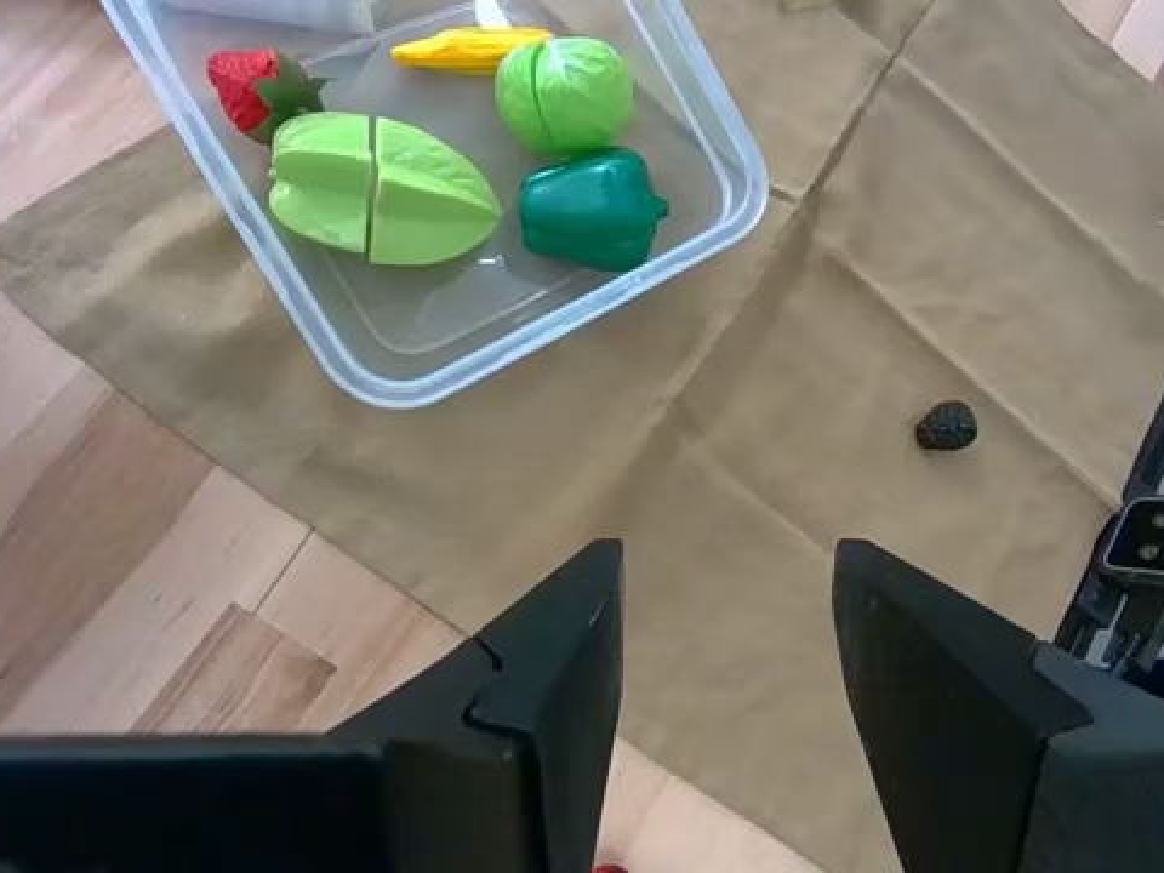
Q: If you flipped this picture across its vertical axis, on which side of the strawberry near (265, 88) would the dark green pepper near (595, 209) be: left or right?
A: Left.
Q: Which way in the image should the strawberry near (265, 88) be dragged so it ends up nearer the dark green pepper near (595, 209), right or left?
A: Right.
